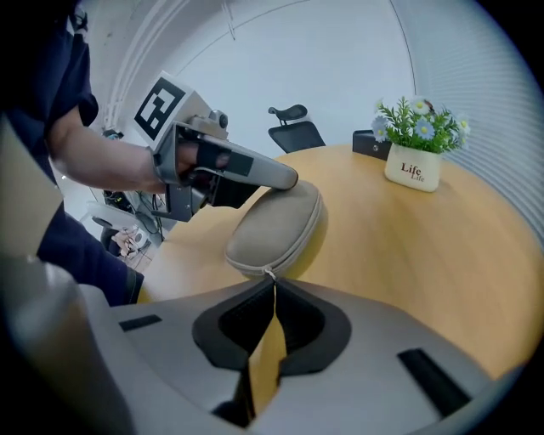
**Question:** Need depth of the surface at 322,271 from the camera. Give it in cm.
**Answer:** 12.7

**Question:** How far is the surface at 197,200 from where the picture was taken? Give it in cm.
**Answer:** 13.7

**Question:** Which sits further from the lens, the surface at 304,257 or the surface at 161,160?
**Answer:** surface at 304,257

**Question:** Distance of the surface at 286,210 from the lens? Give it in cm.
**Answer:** 13.5

